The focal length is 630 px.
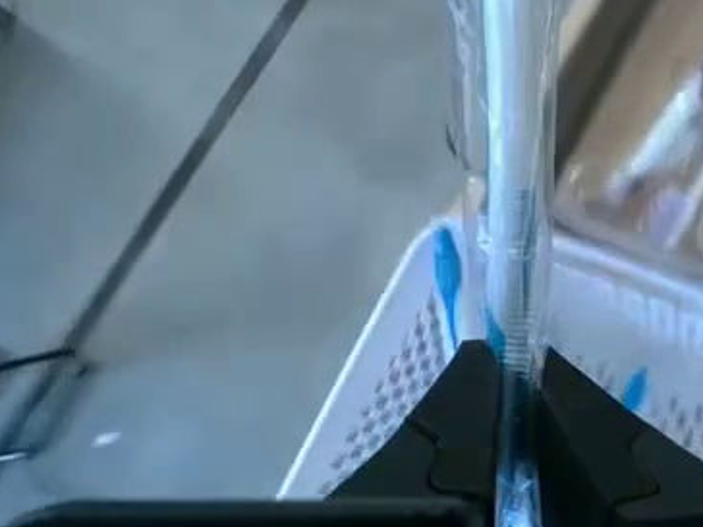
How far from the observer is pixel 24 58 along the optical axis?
2376 millimetres

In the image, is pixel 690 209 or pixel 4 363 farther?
pixel 4 363

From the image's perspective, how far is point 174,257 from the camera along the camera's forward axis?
1.671 m

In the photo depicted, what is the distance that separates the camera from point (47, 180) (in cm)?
204.7

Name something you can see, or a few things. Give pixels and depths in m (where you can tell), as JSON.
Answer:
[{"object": "blue-and-white wrapped toothbrush", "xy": [508, 116]}, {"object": "white perforated basket", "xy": [601, 358], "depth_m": 0.238}]

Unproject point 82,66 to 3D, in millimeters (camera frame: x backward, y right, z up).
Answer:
(-2195, -863, 640)

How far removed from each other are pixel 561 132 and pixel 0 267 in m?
2.026

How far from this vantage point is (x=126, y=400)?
1.570m

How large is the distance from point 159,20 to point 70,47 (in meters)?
0.379

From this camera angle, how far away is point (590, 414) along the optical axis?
74 millimetres

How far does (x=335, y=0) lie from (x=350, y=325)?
0.940 meters

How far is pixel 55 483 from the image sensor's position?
1.585 m

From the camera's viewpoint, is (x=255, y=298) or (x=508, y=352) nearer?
(x=508, y=352)

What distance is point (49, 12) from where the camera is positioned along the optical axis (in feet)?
7.941

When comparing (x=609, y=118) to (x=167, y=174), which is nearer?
(x=609, y=118)

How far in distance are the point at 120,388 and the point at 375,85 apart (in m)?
0.961

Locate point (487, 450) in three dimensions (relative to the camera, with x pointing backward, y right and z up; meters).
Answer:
(-0.067, 0.015, -0.021)

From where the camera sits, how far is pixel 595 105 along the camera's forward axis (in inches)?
12.09
